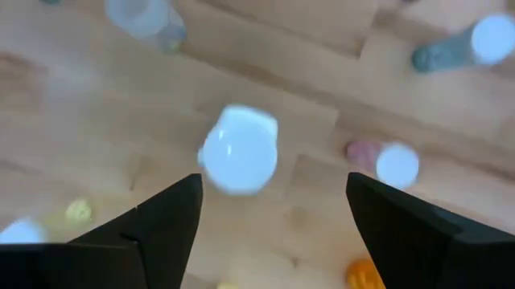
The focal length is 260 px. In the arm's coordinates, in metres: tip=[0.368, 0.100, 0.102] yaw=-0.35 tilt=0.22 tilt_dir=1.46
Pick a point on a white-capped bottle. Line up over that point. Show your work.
White-capped bottle: at (238, 150)
Spot straight below the gripper: (280, 171)
Gap right in the picture ~ -0.021 m
Gap up in the picture ~ 0.011 m
Picture right, in the arm's axes = (cos(yaw), sin(yaw)) = (cos(-0.35), sin(-0.35)) = (0.939, -0.343)
Picture up, in the arm's axes = (-sin(yaw), cos(yaw)) = (0.343, 0.939)
Move = gap right * picture right + gap up * picture up = -0.021 * (0.939, -0.343) + 0.011 * (0.343, 0.939) = (-0.016, 0.018) m
Goal = tip + move = (0.368, 0.100) + (-0.016, 0.018) = (0.352, 0.118) m
Distance to move = sqrt((-0.016)**2 + 0.018**2) = 0.024 m
Lined up before the move (within 0.02 m)? 0.024 >= 0.02, so no
